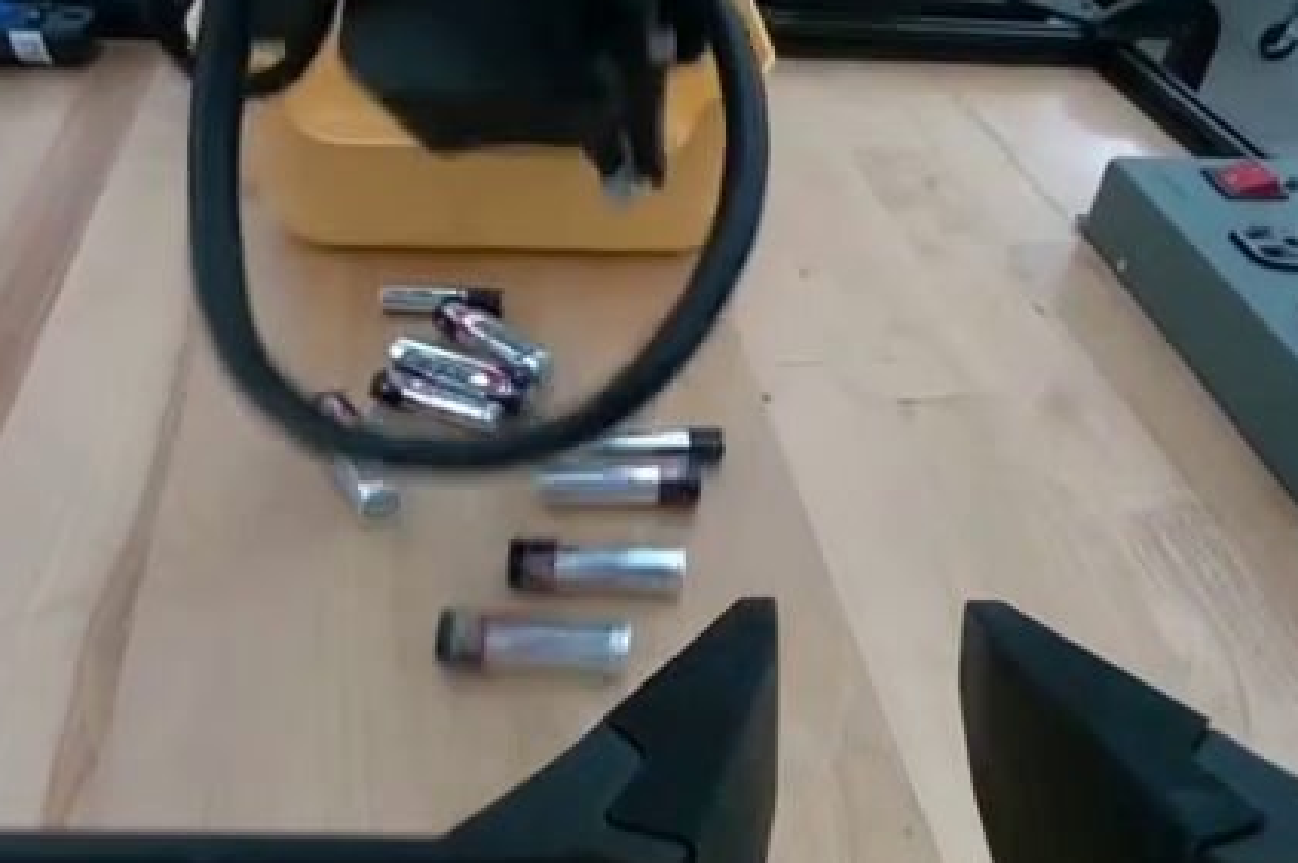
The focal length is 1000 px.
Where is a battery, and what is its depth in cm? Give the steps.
Pixel: (552, 564)
Opposite edges: (509, 564), (683, 570)
Apparent span = √((683 - 509)² + (570 - 564)²) = 174 px
Actual span ≈ 4.9 cm
Distance from the camera = focal length × actual span / apparent span = 1000 × 4.9 / 174 = 28.2 cm
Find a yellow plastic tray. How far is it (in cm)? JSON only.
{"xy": [356, 191], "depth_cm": 35.1}
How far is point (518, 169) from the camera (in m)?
0.355
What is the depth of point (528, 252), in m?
0.393
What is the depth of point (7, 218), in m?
0.363
